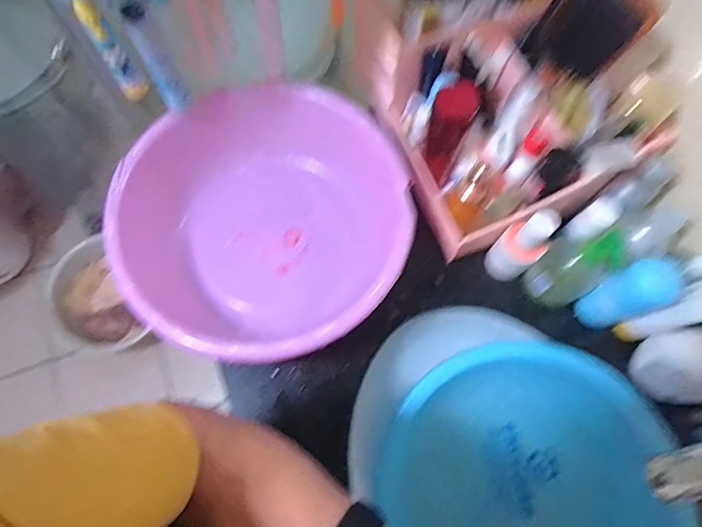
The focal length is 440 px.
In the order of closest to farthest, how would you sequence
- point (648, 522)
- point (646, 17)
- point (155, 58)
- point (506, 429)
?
point (646, 17) < point (155, 58) < point (648, 522) < point (506, 429)

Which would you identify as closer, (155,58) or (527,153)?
(155,58)

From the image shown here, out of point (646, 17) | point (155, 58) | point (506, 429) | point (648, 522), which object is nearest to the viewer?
point (646, 17)

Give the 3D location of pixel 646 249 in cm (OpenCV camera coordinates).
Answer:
(32.1, -1.5, 48.0)

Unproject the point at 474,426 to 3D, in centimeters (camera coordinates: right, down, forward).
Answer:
(16.7, 22.0, 59.9)

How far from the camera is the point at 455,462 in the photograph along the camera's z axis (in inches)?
23.18

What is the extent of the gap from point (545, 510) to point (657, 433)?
0.548 feet

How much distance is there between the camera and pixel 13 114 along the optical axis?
1300 millimetres

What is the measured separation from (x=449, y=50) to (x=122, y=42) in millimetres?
346

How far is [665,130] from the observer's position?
0.456m

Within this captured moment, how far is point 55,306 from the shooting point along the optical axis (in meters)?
1.461

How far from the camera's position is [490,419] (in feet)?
1.967

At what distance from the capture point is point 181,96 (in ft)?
1.641

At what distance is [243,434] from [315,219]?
0.349 m

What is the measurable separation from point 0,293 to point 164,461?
1.583 m

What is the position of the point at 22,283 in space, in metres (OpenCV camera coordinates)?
(-1.085, 0.067, 1.462)

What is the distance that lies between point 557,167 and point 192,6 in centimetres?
41.5

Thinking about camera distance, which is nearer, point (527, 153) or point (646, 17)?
point (646, 17)

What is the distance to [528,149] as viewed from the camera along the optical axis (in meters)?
0.515

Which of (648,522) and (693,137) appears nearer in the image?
(693,137)

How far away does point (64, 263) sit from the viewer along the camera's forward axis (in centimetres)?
139.1

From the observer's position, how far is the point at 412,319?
57.7cm

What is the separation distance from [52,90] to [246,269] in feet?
3.615
